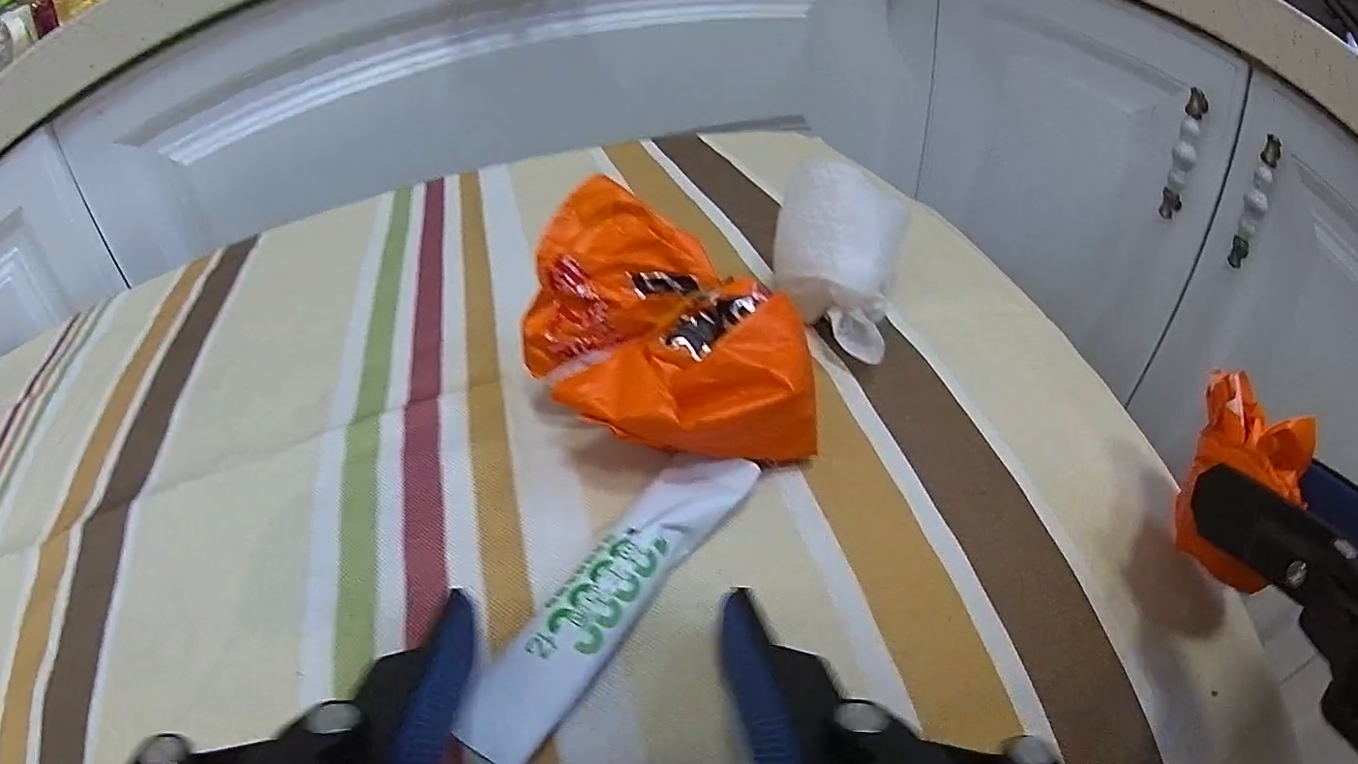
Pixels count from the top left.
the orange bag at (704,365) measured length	9.0 cm.
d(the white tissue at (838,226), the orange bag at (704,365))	8.0 cm.
